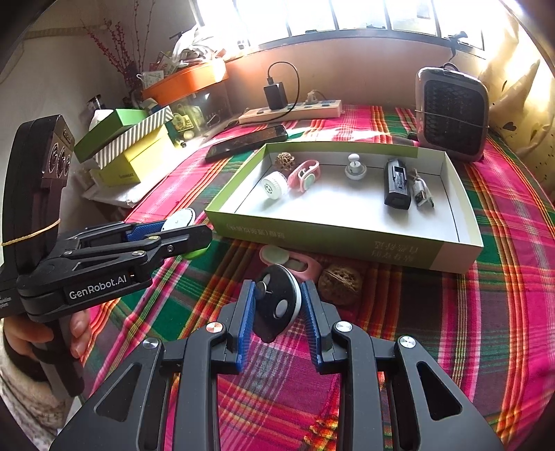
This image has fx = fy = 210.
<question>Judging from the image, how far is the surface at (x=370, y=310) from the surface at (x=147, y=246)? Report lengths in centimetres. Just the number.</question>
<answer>15.2</answer>
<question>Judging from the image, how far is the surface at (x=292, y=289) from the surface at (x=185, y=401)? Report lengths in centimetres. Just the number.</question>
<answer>7.3</answer>
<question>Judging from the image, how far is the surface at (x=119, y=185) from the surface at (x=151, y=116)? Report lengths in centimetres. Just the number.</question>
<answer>24.4</answer>
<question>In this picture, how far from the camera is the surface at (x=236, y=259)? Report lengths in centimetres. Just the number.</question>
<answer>19.8</answer>
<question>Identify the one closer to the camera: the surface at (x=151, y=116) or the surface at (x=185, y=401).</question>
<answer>surface at (x=185, y=401)</answer>
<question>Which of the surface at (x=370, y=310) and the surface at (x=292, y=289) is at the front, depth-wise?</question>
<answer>surface at (x=292, y=289)</answer>
